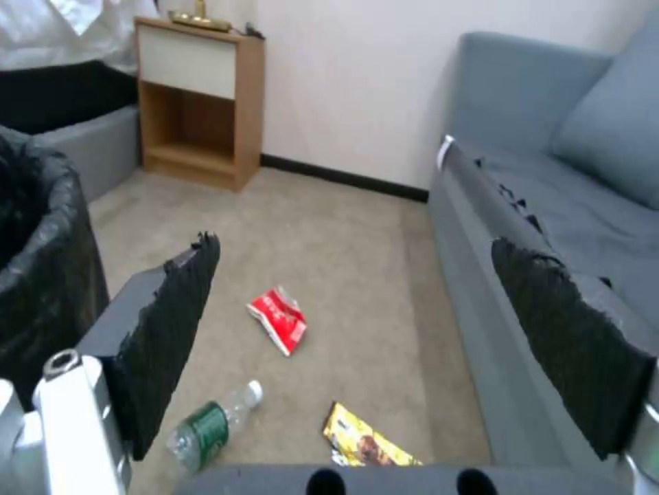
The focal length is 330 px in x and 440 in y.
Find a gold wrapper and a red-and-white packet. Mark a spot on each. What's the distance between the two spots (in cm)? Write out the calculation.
Gold wrapper: at (364, 443), depth ≈ 58.7 cm
Red-and-white packet: at (278, 329), depth ≈ 77.2 cm
Gap across the image ≈ 21.5 cm
Depth gap = 77.2 − 58.7 = 18.5 cm
Total distance = √(gap across the image² + depth gap²) = √(21.5² + 18.5²) = 28.4 cm
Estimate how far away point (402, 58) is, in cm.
144.1
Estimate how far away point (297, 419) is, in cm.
62.4
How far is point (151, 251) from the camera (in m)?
0.95
